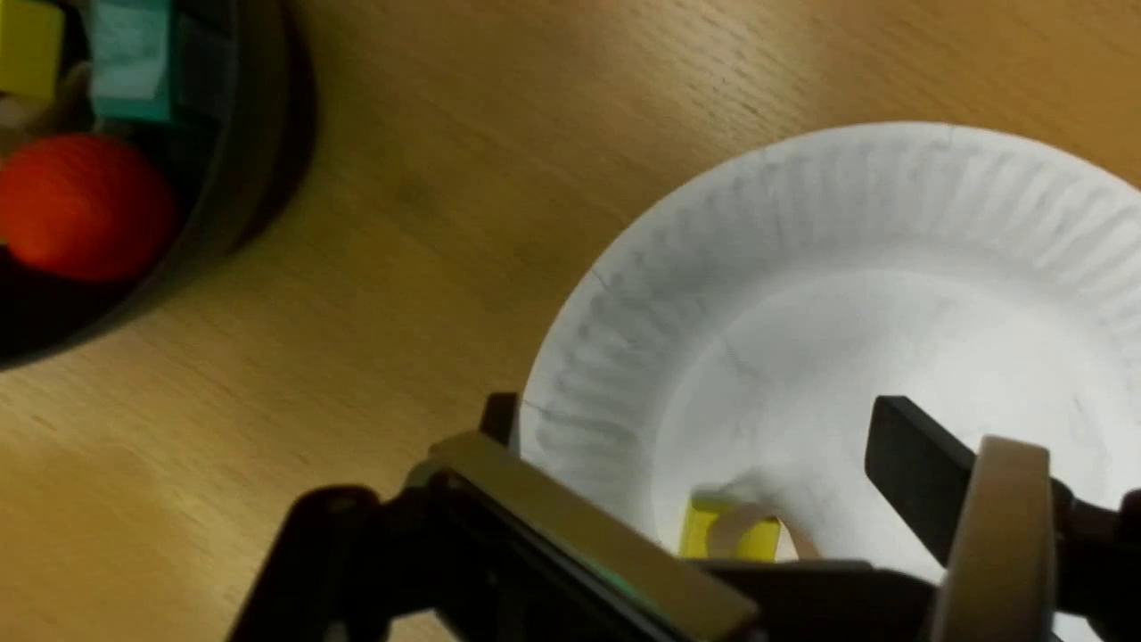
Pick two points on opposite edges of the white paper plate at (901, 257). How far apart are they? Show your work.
True size ≈ 13.4 cm
Opposite edges: (819, 547), (867, 125)
Size in pixels = √((867 - 819)² + (547 - 125)²) = 425 px
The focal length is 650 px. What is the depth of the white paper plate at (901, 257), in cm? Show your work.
Distance = focal length · true size / size in pixels = 650 · 13.4 / 425 = 20.5 cm
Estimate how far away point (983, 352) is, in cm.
20.2
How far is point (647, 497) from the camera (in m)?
0.219
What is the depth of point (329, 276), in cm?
22.4
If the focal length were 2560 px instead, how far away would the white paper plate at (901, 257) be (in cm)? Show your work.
Distance = focal length · true size / size in pixels = 2560 · 13.4 / 425 = 80.7 cm
